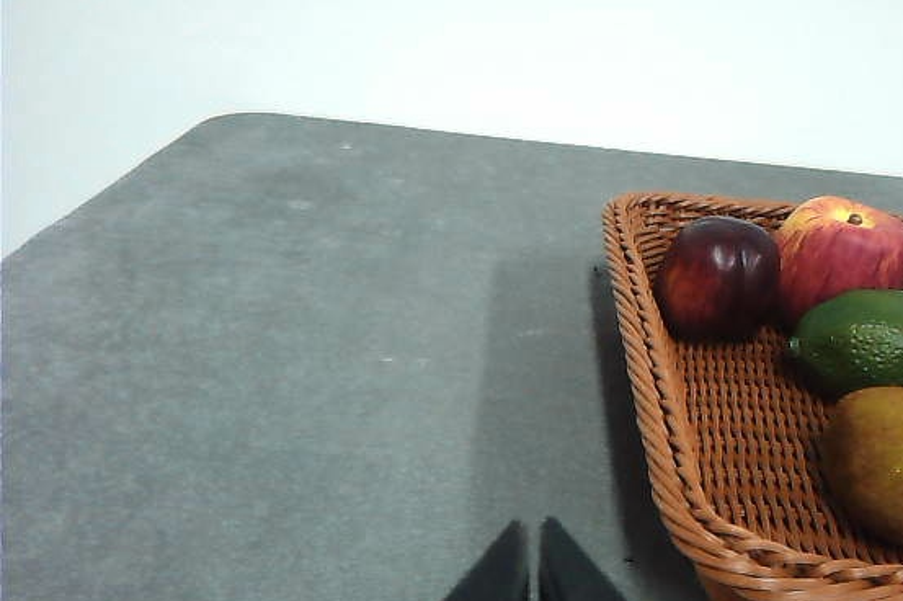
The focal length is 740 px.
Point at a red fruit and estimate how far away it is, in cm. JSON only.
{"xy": [720, 268], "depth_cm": 36.6}
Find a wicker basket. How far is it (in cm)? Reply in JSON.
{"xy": [792, 575], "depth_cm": 19.9}
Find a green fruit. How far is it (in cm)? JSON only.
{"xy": [869, 337], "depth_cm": 32.9}
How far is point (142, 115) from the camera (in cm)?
67.7
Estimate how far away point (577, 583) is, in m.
0.097
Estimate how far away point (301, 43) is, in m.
0.650
